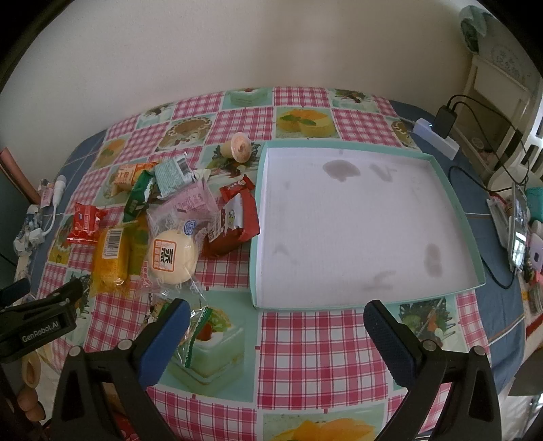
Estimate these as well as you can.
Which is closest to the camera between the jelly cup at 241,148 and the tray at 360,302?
The tray
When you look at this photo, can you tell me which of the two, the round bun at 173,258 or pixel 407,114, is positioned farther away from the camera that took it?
Pixel 407,114
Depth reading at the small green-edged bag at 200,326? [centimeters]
18.5cm
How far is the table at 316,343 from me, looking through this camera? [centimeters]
18.1cm
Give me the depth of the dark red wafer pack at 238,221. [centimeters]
18.9cm
